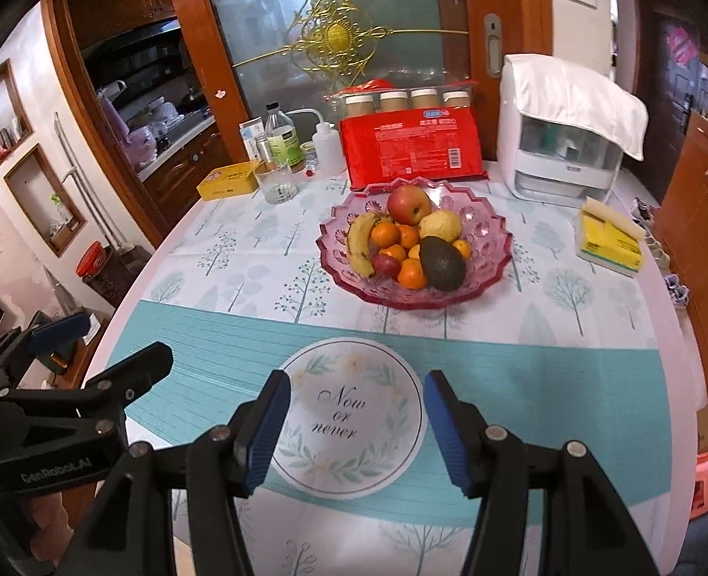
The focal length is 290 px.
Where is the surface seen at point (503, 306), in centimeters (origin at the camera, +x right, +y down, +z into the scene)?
(21.2, 2.5, 37.3)

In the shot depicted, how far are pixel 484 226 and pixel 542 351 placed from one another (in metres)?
0.21

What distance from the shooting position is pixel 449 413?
0.09 m

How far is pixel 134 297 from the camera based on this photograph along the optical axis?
529 mm

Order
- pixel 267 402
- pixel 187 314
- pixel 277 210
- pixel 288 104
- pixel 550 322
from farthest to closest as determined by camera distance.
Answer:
pixel 288 104 > pixel 277 210 > pixel 187 314 > pixel 550 322 > pixel 267 402

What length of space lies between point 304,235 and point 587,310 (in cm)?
51.0

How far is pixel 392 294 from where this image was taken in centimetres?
38.9

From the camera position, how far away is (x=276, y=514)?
250mm

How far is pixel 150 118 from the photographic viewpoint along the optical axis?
120.6 centimetres

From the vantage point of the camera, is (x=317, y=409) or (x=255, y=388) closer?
(x=317, y=409)

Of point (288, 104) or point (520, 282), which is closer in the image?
point (520, 282)

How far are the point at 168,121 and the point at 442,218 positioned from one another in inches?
69.57

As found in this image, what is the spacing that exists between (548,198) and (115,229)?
1.89 metres

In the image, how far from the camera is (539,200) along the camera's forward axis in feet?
1.64

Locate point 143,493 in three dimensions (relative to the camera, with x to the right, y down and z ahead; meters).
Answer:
(-0.057, 0.054, 0.048)

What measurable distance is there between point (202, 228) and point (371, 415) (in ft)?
1.91

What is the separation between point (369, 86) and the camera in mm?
499

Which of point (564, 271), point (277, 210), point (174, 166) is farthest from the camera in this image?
point (174, 166)

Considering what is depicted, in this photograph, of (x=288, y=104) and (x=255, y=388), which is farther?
(x=288, y=104)

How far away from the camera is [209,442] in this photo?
72 millimetres

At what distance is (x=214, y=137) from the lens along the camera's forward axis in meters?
1.58

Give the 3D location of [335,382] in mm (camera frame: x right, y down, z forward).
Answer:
(-24, 117, 349)

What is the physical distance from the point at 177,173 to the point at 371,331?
1.59 m
